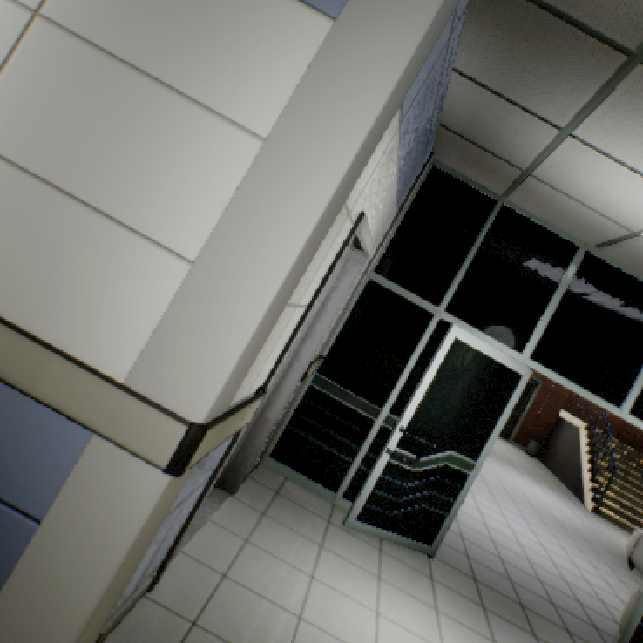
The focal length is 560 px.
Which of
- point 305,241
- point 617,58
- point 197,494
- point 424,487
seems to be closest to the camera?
point 305,241

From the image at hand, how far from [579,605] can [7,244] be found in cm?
645

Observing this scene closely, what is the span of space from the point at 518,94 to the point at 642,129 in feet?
2.46

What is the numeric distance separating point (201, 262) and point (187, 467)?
707 mm

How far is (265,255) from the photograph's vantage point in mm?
1964

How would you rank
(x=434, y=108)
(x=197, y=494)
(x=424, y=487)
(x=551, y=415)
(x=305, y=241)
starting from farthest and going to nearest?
(x=551, y=415) → (x=424, y=487) → (x=434, y=108) → (x=197, y=494) → (x=305, y=241)

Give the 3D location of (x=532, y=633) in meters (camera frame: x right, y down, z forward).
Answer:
(1.82, 2.65, 4.71)

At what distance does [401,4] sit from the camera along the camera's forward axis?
189cm

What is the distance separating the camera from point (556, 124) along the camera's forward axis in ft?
10.3

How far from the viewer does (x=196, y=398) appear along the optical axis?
78.8 inches

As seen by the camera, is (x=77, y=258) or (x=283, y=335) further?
(x=283, y=335)

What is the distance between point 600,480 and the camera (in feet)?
43.2

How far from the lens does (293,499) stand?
499 cm

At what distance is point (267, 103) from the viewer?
198cm

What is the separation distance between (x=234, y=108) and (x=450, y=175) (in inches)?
142

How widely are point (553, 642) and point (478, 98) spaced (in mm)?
4525

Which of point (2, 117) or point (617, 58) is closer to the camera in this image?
point (2, 117)

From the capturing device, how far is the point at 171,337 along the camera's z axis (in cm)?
201

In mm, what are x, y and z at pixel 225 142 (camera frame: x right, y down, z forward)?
(-324, -639, 2002)

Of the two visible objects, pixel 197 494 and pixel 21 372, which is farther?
pixel 197 494

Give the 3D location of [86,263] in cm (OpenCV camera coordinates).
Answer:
(-79, -21, 207)

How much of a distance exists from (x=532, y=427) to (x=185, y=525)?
16684 millimetres

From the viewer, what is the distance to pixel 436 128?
4.26 m
